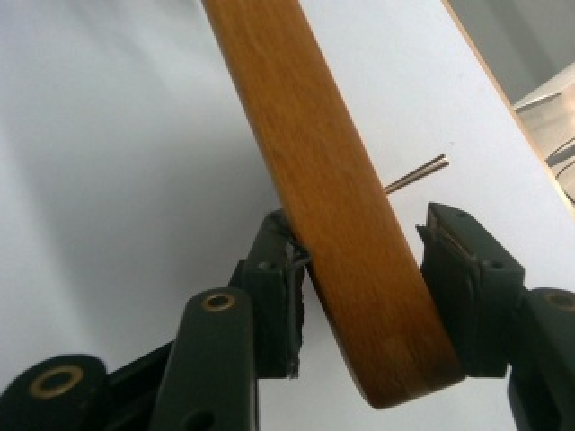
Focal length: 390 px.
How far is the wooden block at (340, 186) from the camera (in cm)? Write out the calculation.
Real size ~ 2.3 cm
Endpoints: (284, 211), (375, 172)
Size in the image = sqrt((375 - 284)**2 + (211 - 172)**2) = 99 px
Depth = focal length * real size / size in the image = 390 * 2.3 / 99 = 9.1 cm
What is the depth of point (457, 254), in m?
0.09
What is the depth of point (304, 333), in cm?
20.0
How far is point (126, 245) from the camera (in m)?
0.17
